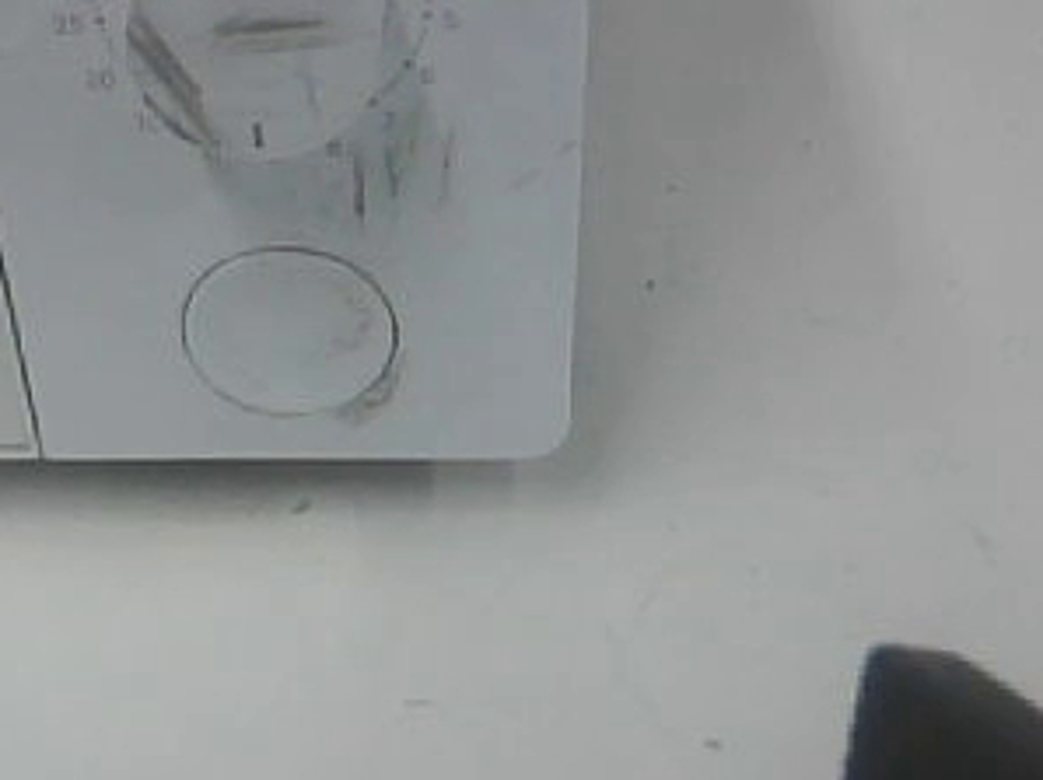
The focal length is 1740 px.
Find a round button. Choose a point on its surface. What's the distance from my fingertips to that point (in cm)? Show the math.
Where the fingertips would meet: at (329, 778), depth ≈ 12.0 cm
Round button: at (292, 330), depth ≈ 28.8 cm
Ahead = object depth - fingertip depth = 28.8 - 12.0 = 16.8 cm
Right of the fingertips ≈ -0.6 cm
Down from the fingertips ≈ -3.0 cm
Straight-line distance = √(ahead² + right² + down²) = √(16.8² + (-0.6)² + (-3.0)²) = 17.1 cm
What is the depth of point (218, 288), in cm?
28.4
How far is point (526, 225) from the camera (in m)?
0.27
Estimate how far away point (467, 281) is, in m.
0.28
